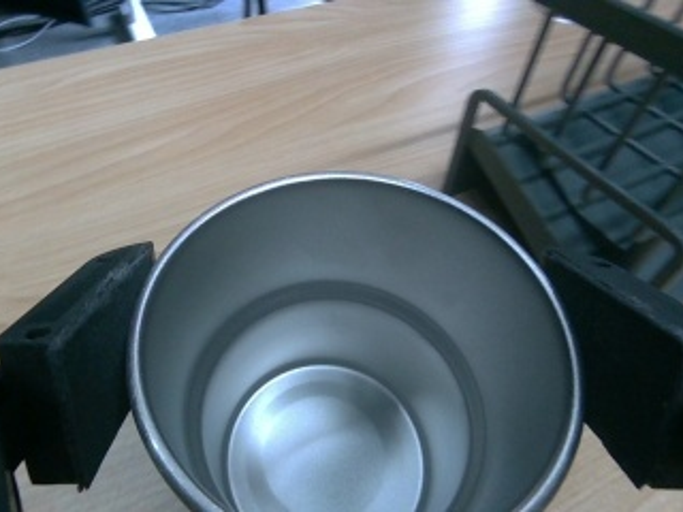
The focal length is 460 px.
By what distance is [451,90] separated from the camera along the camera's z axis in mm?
288

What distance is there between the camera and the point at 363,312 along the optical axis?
0.372 ft

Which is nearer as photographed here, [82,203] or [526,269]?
[526,269]

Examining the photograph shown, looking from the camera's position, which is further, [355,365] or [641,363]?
[355,365]

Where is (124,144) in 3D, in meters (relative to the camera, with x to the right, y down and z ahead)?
(-0.117, -0.060, 0.240)

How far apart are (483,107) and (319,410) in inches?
8.88

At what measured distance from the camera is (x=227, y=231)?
89 millimetres

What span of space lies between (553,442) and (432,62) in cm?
28.5

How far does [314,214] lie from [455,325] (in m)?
0.038

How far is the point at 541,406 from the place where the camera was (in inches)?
3.15

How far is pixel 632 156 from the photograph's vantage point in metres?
0.192

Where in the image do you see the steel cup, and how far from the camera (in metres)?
(351, 353), 0.119 metres

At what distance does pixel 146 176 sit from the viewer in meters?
0.225

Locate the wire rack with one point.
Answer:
(617, 161)

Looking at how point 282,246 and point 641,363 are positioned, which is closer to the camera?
point 641,363

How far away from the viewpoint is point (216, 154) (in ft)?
0.781

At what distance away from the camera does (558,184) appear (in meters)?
0.188

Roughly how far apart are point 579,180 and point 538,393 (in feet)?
0.445

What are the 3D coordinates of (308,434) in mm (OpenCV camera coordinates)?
(-8, 43, 112)
